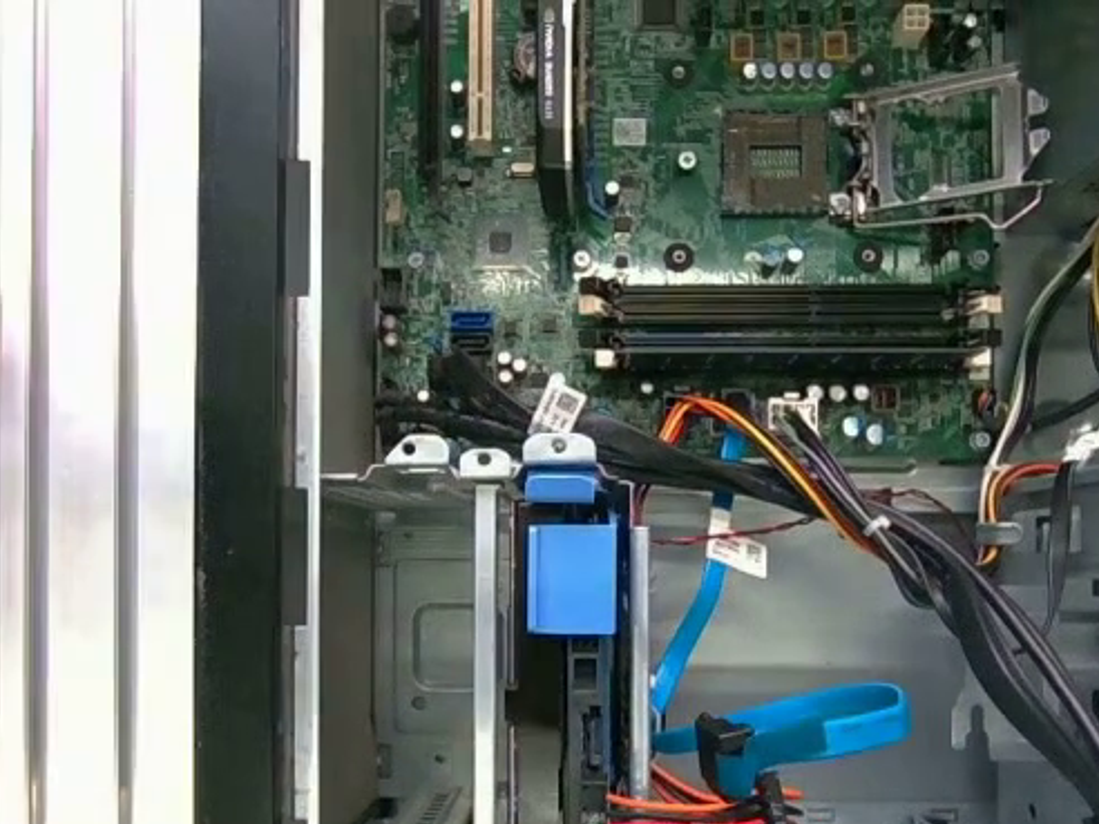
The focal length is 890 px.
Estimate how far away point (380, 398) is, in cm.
33.5
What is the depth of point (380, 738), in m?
0.368
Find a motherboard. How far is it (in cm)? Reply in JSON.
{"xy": [635, 188], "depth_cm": 35.3}
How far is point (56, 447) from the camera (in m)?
0.382
